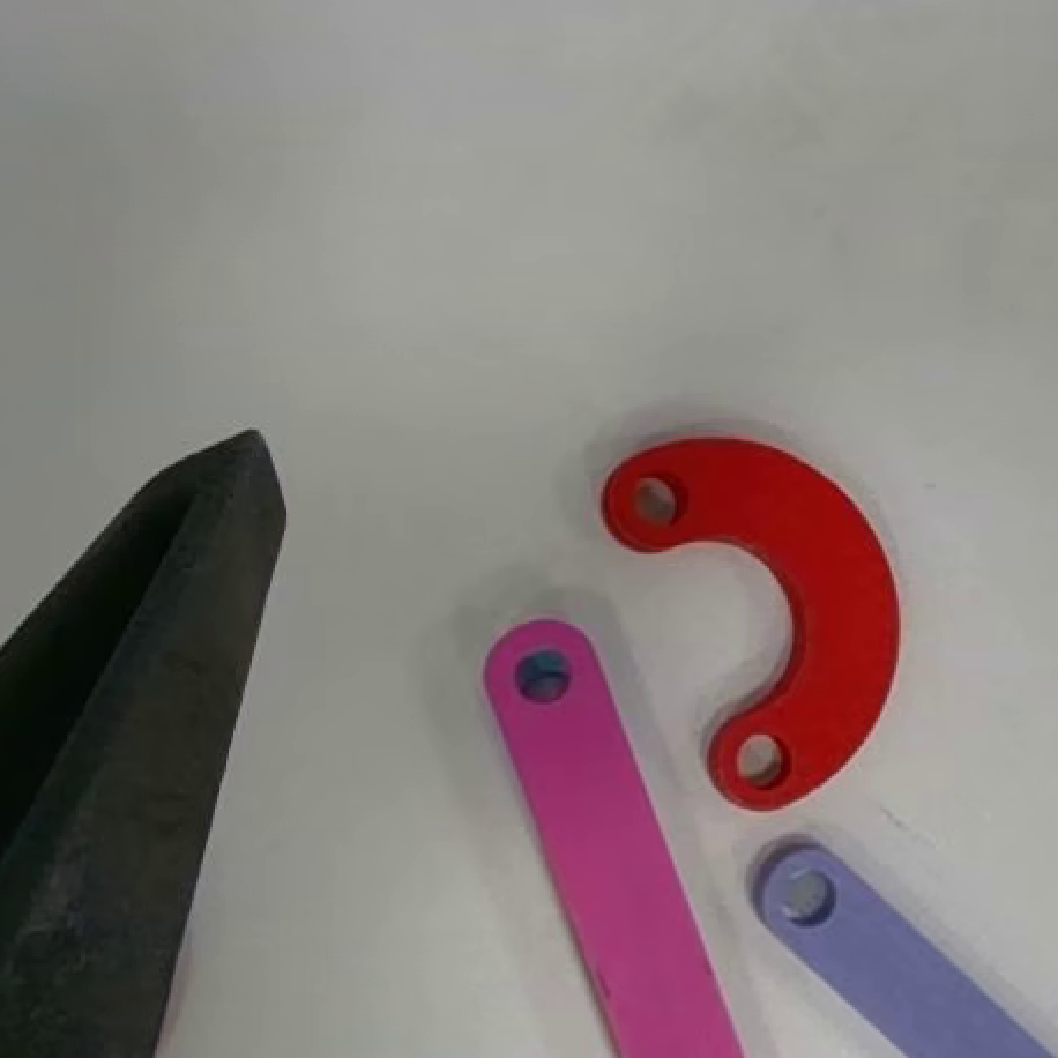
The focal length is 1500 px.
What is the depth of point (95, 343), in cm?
25.3
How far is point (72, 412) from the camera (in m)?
0.251
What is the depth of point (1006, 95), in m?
0.294
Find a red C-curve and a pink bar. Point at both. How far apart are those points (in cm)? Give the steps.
Red C-curve: at (703, 488), depth ≈ 27.0 cm
Pink bar: at (650, 973), depth ≈ 25.7 cm
Offset in the image plane ≈ 8.4 cm
Depth offset = 27.0 − 25.7 = 1.3 cm
Total distance = √(offset in the image plane² + depth offset²) = √(8.4² + 1.3²) = 8.5 cm
